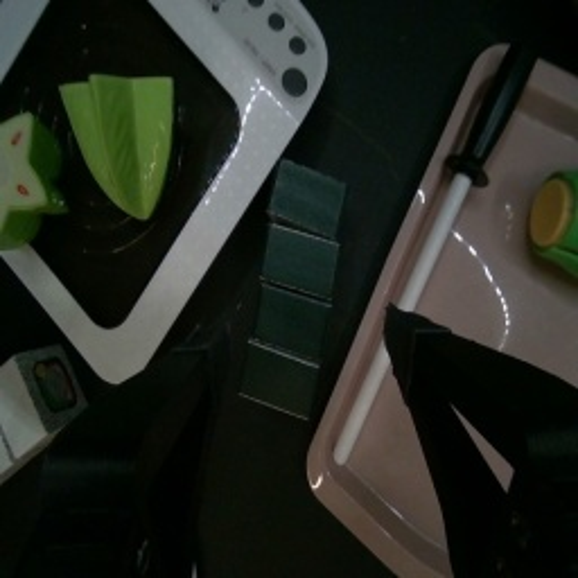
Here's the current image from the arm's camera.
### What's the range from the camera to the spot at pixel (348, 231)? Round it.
26 cm.

